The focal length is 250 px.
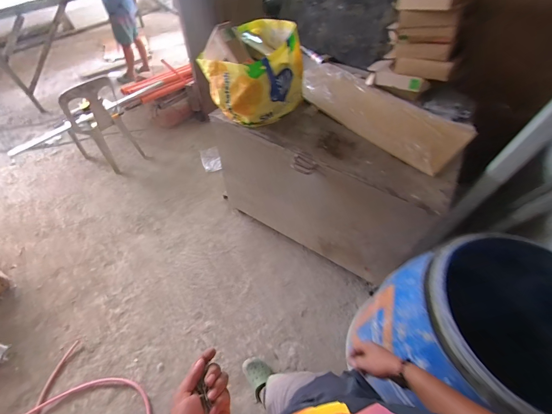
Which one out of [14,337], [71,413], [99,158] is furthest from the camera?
[99,158]

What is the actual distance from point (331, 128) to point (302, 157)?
10.49 inches

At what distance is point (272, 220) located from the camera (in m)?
1.75

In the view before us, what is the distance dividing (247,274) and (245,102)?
1042 mm

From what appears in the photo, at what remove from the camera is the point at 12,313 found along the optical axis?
1475 mm

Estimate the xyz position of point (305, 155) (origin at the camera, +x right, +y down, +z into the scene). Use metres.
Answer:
(0.131, -0.230, 1.132)

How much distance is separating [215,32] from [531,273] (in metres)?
1.38

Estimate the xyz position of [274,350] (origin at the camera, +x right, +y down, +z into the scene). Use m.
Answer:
(-0.009, 0.772, 1.357)

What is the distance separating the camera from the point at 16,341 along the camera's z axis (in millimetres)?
1385

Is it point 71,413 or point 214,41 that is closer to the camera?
point 214,41

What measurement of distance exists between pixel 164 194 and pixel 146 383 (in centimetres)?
126.0

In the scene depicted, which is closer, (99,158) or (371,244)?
(371,244)

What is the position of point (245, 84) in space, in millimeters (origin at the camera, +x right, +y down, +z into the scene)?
(-130, -531, 1088)

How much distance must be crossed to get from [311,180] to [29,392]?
5.752ft

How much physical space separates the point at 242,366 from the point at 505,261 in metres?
1.19

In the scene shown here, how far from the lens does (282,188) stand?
4.926 ft

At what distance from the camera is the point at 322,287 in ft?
5.28

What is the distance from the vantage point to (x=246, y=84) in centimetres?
108.7

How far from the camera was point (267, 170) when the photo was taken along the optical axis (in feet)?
4.85

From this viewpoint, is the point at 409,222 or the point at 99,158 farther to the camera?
the point at 99,158

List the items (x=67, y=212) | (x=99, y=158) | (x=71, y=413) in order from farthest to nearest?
(x=99, y=158), (x=67, y=212), (x=71, y=413)

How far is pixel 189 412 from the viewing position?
36.8 centimetres

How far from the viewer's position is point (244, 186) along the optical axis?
5.561ft
